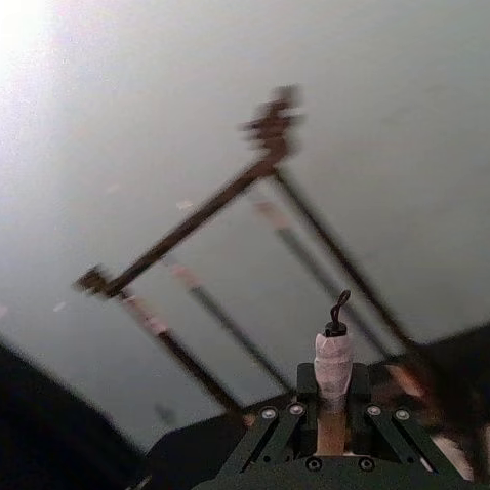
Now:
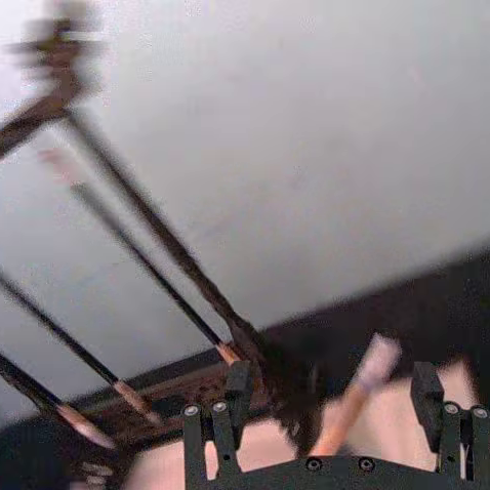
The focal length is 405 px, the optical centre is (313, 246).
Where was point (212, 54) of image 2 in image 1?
[366, 100]
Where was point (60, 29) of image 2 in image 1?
[278, 108]
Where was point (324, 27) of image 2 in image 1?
[474, 61]
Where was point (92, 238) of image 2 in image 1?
[256, 266]
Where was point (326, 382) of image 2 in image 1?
[488, 403]
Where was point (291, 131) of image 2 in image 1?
[440, 160]
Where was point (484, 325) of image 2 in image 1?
out of view
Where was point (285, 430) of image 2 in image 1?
[456, 447]
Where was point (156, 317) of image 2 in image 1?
[308, 335]
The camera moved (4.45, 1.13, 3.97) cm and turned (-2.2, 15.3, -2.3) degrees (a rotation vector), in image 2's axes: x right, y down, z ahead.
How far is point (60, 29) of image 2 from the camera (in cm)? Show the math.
Same point in image 1: (278, 108)
Lens distortion: small
With the camera's turn undone = (278, 108) rotated by (2.2, -15.3, 2.3) degrees = (169, 78)
Disparity in x = 169 − 60 = 109 px
Pixels from centre = 169 − 313 = -144 px
Depth = (focal length × move right − pixels from centre × move ahead) ÷ disparity = (405 × 4.45 − (-144) × 3.97) ÷ 109 = (1802.25 − (-571.68)) ÷ 109 = 2373.93 ÷ 109 = 21.8 cm
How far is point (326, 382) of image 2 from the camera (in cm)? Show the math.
Same point in image 1: (488, 403)
Lens distortion: small
With the camera's turn undone = (488, 403) rotated by (2.2, -15.3, 2.3) degrees = (364, 379)
Disparity in x = 364 − 326 = 38 px
Pixels from centre = 364 − 313 = 51 px
Depth = (focal length × move right − pixels from centre × move ahead) ÷ disparity = (405 × 4.45 − 51 × 3.97) ÷ 38 = (1802.25 − 202.47) ÷ 38 = 1599.78 ÷ 38 = 42.1 cm
